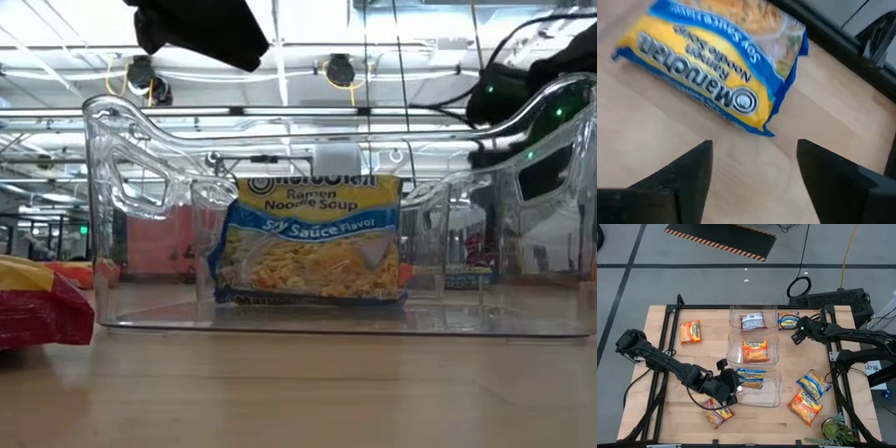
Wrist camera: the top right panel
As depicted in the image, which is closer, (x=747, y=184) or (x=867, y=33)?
(x=747, y=184)

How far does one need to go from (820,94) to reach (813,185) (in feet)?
0.443

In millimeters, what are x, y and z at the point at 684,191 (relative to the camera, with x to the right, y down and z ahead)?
(-20, 26, 64)

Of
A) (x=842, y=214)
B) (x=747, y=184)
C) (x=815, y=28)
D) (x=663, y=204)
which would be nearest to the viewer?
(x=663, y=204)

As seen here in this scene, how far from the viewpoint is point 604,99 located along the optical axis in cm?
14.6

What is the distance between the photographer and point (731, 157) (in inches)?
6.41

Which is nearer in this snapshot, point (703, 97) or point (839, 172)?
point (839, 172)

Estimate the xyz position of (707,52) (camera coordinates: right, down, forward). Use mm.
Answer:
(-29, -43, 145)

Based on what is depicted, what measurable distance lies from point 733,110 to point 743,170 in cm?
5.3

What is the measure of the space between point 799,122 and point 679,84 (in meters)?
0.112

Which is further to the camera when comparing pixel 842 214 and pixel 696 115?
pixel 696 115

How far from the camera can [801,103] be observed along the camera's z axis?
0.646 feet

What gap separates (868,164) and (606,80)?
9.58 inches

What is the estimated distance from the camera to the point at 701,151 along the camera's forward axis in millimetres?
87

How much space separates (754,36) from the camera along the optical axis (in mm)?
160

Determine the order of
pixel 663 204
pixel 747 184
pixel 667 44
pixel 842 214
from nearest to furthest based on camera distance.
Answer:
pixel 663 204 < pixel 842 214 < pixel 667 44 < pixel 747 184

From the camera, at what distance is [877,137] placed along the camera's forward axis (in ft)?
0.696

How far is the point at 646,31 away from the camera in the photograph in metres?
0.138

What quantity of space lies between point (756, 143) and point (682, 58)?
0.090m

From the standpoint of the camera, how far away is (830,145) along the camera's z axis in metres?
0.193

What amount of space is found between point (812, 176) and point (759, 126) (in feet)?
0.214

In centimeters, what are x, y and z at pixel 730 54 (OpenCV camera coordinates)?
(-1.2, -4.3, 14.9)

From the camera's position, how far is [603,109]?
14.4 cm
